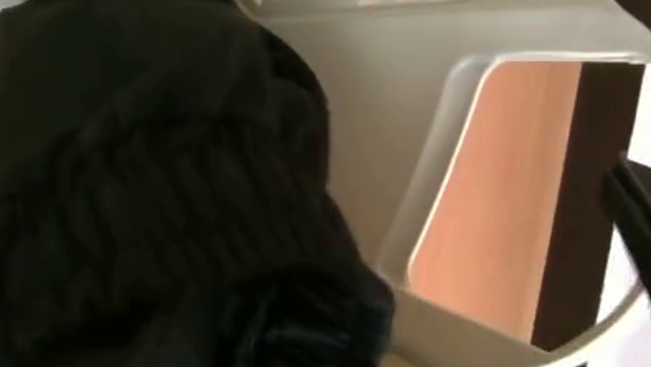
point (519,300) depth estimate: 72.1 cm
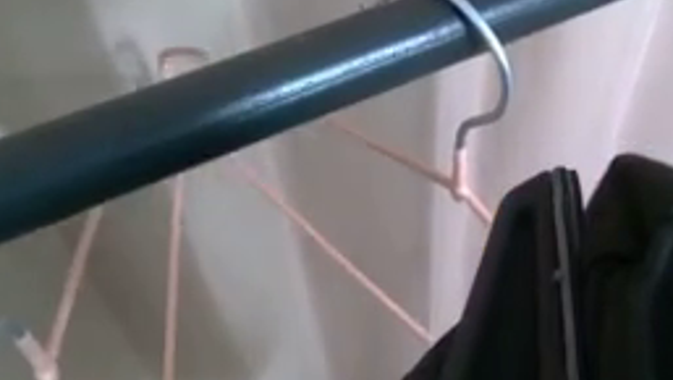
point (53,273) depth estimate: 70.7 cm
